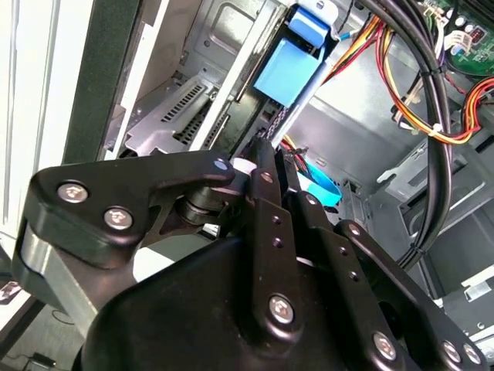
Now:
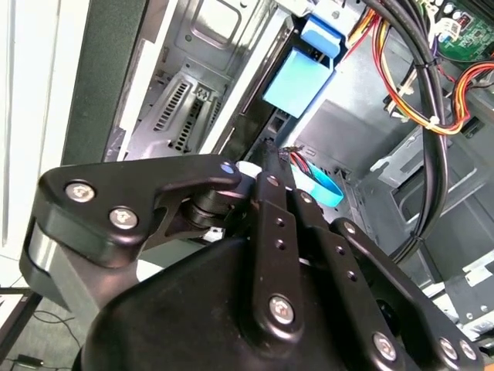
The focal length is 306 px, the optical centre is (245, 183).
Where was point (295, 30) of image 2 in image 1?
[285, 21]
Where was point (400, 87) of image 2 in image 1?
[407, 96]
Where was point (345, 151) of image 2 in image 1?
[356, 164]
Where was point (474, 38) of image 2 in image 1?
[489, 53]
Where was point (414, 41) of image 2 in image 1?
[418, 47]
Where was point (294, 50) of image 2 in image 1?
[283, 40]
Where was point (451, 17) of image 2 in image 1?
[463, 30]
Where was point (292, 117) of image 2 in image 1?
[283, 106]
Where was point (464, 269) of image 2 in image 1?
[463, 284]
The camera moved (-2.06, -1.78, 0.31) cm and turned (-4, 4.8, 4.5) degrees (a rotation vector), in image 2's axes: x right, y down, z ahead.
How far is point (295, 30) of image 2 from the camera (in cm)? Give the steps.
Match in image 1: (285, 21)
Lens distortion: small
Without the rotation = (285, 21) rotated by (4, -4.8, -4.5) degrees = (246, -8)
Shift in x = 246 − 295 = -49 px
Pixels from centre = 246 − 245 = 1 px
Depth = (focal length × move right − pixels from centre × move ahead) ÷ shift = (306 × (-2.06) − 1 × 0.31) ÷ (-49) = (-630.36 − 0.31) ÷ (-49) = -630.67 ÷ (-49) = 12.9 cm
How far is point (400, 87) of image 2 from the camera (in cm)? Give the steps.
Match in image 1: (407, 96)
Lens distortion: small
Without the rotation = (407, 96) rotated by (4, -4.8, -4.5) degrees = (371, 65)
Shift in x = 371 − 400 = -29 px
Pixels from centre = 371 − 245 = 126 px
Depth = (focal length × move right − pixels from centre × move ahead) ÷ shift = (306 × (-2.06) − 126 × 0.31) ÷ (-29) = (-630.36 − 39.06) ÷ (-29) = -669.42 ÷ (-29) = 23.1 cm
